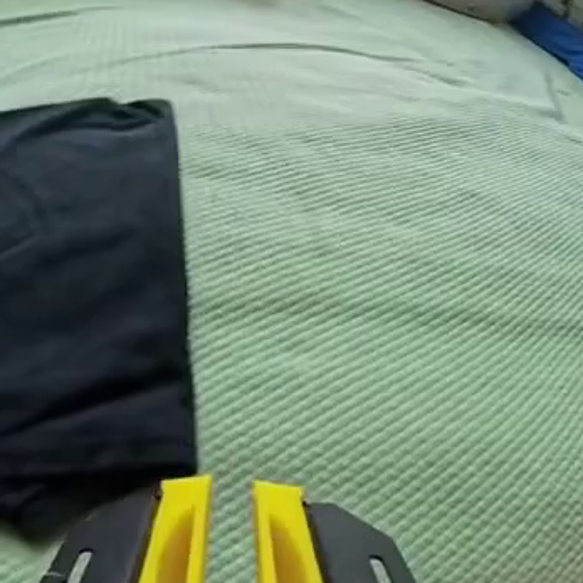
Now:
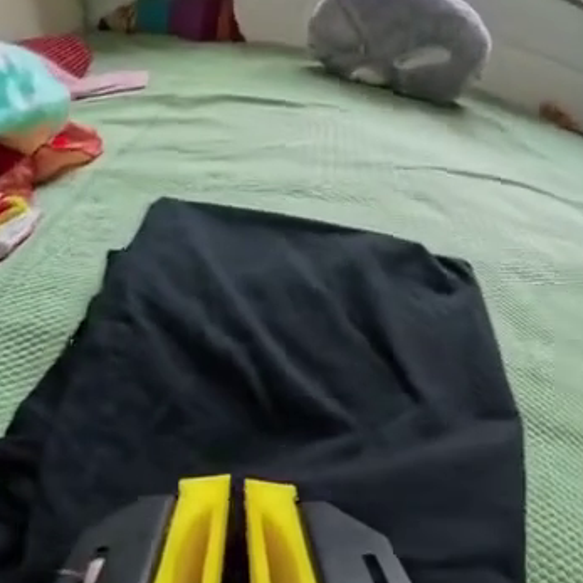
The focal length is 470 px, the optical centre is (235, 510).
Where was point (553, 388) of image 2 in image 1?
[347, 260]
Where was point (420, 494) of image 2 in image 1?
[181, 422]
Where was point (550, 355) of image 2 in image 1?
[343, 223]
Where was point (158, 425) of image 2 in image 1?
out of view
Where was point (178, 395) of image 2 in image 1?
out of view
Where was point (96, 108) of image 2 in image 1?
out of view
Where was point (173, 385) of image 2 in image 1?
out of view
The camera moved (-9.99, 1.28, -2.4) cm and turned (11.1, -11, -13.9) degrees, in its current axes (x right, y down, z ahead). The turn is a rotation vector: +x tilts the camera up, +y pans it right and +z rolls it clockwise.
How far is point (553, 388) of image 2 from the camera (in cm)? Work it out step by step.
Same point in image 1: (347, 260)
Lens distortion: too large to triangulate
Depth by eye ≈ 37.2 cm
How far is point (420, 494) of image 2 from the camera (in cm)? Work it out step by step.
Same point in image 1: (181, 422)
Lens distortion: too large to triangulate
Depth by eye ≈ 31.4 cm
